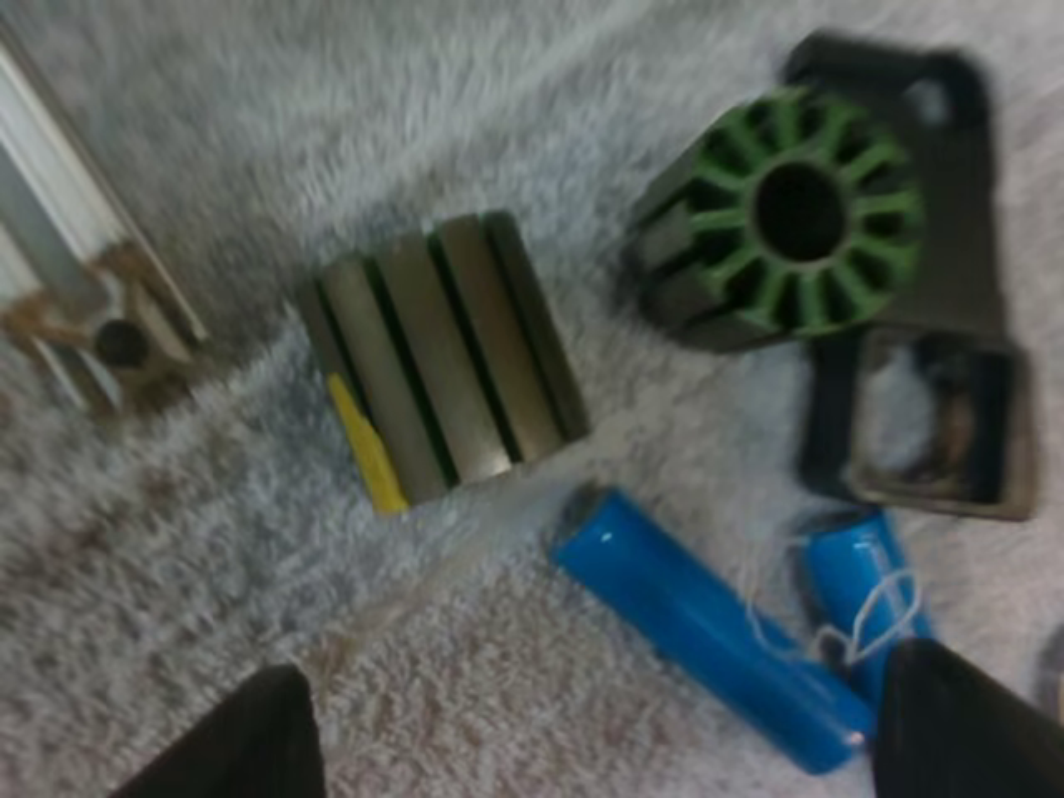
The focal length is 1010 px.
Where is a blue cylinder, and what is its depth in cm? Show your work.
Location: (622, 557)
Opposite edges: (584, 525), (853, 753)
Size in pixels = √((853 − 584)² + (753 − 525)²) = 353 px
Actual size ≈ 6.4 cm
Depth = focal length × actual size ÷ size in pixels = 1010 × 6.4 ÷ 353 = 18.3 cm
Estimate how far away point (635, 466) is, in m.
0.197
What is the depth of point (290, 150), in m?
0.191
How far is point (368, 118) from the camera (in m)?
0.193
